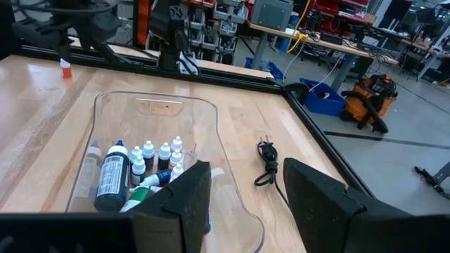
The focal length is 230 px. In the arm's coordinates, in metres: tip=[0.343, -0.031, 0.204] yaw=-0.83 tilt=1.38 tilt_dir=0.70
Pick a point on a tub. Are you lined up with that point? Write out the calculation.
Tub: pixel (223, 184)
Going straight down, the gripper lands: below the image
Offset right in the image ≈ 0.030 m
Offset up in the image ≈ 0.179 m
Image right, in the arm's axes = (cos(yaw), sin(yaw)) = (cos(-0.83), sin(-0.83)) = (0.675, -0.738)
Image up, in the arm's axes = (-sin(yaw), cos(yaw)) = (0.738, 0.675)
Move = offset right · image right + offset up · image up = 0.030 · (0.675, -0.738) + 0.179 · (0.738, 0.675) = (0.152, 0.099) m
Goal = tip + move = (0.343, -0.031) + (0.152, 0.099) = (0.495, 0.068) m
Length of the move = √(0.152² + 0.099²) = 0.181 m
Lined up (within 0.02 m)? 0.181 ≥ 0.02, so no
